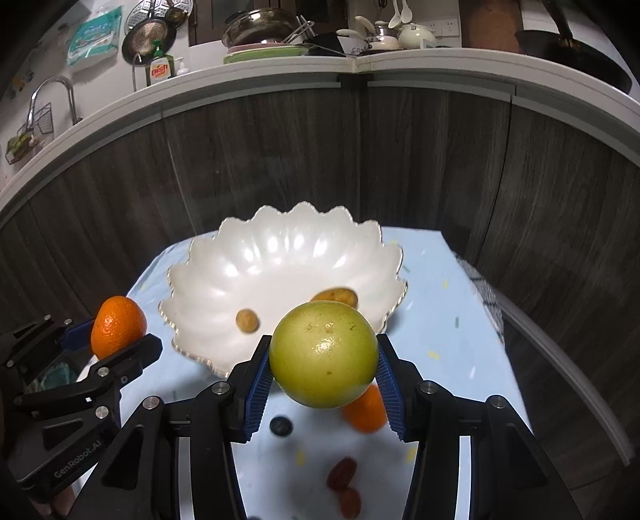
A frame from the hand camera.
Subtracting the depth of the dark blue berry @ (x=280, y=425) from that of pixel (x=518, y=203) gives 78mm.
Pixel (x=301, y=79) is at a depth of 403mm.
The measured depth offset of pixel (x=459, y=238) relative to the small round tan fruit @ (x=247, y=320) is 141mm.
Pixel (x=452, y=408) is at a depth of 62mm.
